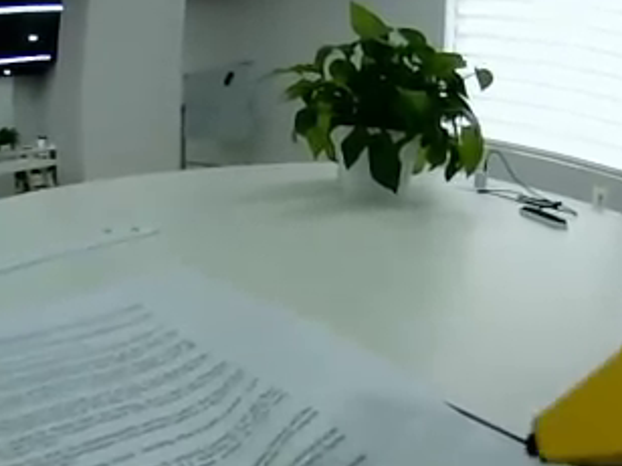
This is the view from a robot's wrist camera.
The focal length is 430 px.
how far is it the spot at pixel 124,103 to the spot at pixel 497,1
Use m. Round it. Just the number. -> 2.4
how far is it the spot at pixel 576,311 to the spot at pixel 184,166
Use m. Round it. Just the number. -> 3.7
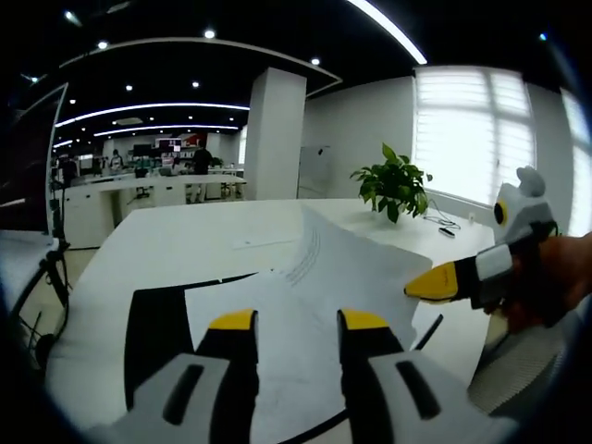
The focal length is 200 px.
how far is it the spot at pixel 271,214 to the spot at pixel 384,147
Use m. Round it. Just the number. -> 0.7
how far is it the spot at pixel 284,172 to the spot at pixel 458,151
Use m. Round it. Just the number. -> 2.6
